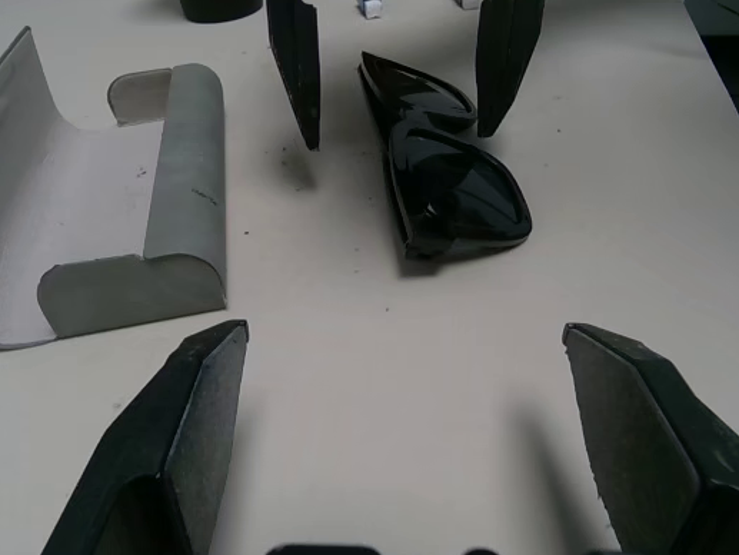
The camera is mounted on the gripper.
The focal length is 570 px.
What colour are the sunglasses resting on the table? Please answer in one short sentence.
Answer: The sunglasses are black.
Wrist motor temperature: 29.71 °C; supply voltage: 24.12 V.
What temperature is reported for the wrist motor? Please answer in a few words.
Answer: 29.71 °C.
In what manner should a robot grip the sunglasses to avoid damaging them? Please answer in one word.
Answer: Gently.
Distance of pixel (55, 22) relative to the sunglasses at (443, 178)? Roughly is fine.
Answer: Around 16 inches
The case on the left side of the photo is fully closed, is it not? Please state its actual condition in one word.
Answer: Open.
